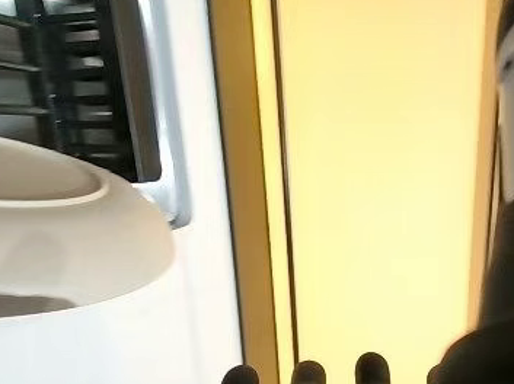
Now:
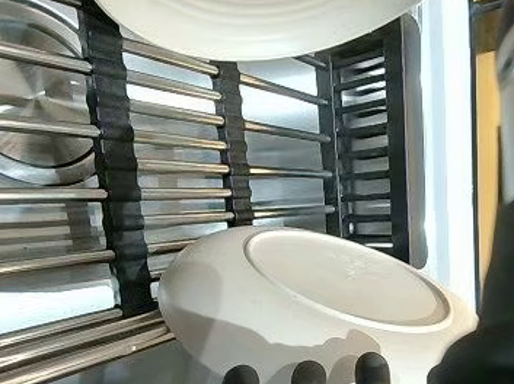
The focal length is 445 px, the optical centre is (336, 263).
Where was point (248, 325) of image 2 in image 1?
out of view
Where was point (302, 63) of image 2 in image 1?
out of view
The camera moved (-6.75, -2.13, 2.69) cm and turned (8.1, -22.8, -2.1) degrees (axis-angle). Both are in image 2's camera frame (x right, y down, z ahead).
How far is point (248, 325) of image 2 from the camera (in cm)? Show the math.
Match in image 1: out of view, so can't triangulate
Depth by eye ~ 16.0 cm
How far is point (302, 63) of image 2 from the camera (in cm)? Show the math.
Match in image 1: out of view, so can't triangulate
Depth by eye ~ 36.4 cm
